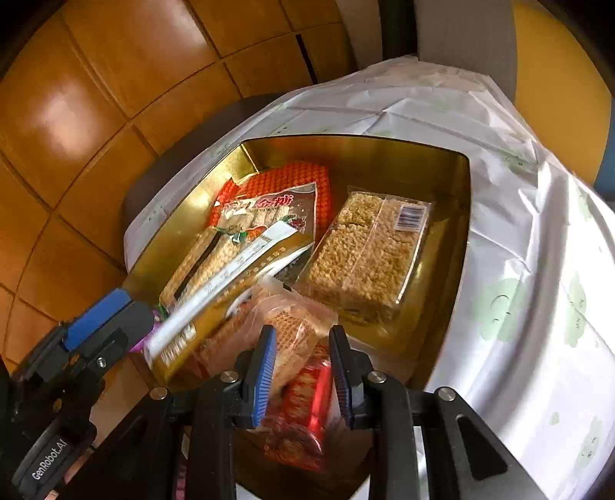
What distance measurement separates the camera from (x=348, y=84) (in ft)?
1.429

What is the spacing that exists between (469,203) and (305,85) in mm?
1071

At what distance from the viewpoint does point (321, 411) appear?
4.12 inches

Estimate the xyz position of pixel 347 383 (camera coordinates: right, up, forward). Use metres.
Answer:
(0.016, -0.041, 0.076)

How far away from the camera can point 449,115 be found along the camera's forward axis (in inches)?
10.14

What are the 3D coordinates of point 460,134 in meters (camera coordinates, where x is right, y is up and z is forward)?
(0.214, 0.181, 0.228)

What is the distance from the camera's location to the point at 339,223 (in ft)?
0.579

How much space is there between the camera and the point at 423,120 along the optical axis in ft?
0.862

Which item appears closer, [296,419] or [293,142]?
[296,419]

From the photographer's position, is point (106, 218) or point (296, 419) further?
point (106, 218)

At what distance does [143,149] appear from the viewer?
1.839 feet

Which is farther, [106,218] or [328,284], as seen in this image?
[106,218]

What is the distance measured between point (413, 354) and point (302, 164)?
0.769 ft

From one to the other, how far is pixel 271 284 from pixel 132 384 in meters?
1.173

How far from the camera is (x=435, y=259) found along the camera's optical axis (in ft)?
0.515

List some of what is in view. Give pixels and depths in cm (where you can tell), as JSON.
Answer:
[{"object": "gold tin", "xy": [457, 230]}, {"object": "red packet", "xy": [307, 403], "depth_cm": 10.7}, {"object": "puffed-rice block", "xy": [365, 257], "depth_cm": 15.2}, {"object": "clear-wrapped wafer pack", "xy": [296, 330]}, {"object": "white cloth", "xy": [518, 215]}]

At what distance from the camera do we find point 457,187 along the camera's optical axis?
0.176m

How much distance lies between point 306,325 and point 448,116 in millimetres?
372
